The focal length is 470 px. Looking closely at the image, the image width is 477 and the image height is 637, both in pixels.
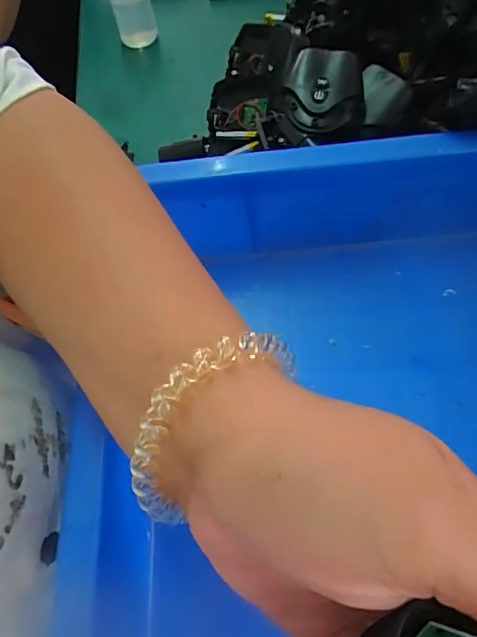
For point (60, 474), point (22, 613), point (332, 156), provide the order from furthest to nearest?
point (332, 156), point (60, 474), point (22, 613)

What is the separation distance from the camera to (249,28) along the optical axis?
0.403 meters

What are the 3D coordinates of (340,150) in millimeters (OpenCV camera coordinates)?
(60, -98, 275)

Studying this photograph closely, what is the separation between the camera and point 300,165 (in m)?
0.275

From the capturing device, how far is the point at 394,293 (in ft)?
1.037

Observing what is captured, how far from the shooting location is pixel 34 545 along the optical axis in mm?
185

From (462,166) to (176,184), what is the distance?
0.171 metres

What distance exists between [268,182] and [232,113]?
102 millimetres

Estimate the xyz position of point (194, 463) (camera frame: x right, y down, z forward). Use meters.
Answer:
(-0.012, 0.039, 0.124)

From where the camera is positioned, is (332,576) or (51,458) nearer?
(332,576)

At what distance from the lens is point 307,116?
0.996 feet

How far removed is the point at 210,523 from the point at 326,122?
0.261m

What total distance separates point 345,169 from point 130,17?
0.314m

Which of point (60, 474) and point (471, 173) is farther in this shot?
point (471, 173)

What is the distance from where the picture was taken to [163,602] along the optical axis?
242 millimetres

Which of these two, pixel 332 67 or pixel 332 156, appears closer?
pixel 332 156

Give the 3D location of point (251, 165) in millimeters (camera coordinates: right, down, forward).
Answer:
(8, -92, 281)

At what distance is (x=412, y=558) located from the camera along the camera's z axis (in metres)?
0.094

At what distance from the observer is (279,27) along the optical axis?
38.1cm

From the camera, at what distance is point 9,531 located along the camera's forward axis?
17.4 cm

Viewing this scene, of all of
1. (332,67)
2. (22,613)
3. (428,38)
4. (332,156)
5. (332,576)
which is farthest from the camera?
(428,38)

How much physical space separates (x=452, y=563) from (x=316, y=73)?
299 millimetres

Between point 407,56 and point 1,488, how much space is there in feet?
1.201
